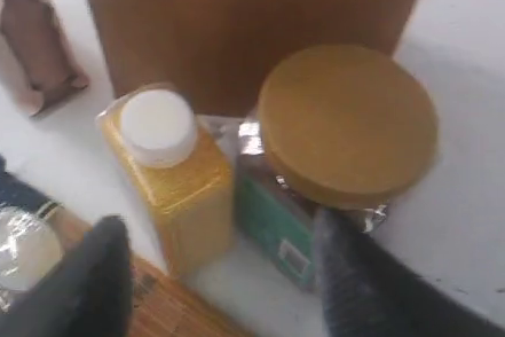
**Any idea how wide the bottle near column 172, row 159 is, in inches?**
The real width of the bottle near column 172, row 159 is roughly 2.0 in.

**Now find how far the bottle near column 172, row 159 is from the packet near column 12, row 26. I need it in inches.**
Straight-line distance, the packet near column 12, row 26 to the bottle near column 172, row 159: 6.9 in.

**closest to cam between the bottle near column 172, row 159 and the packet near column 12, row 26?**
The bottle near column 172, row 159 and the packet near column 12, row 26 differ in depth, and the closer of them is the bottle.

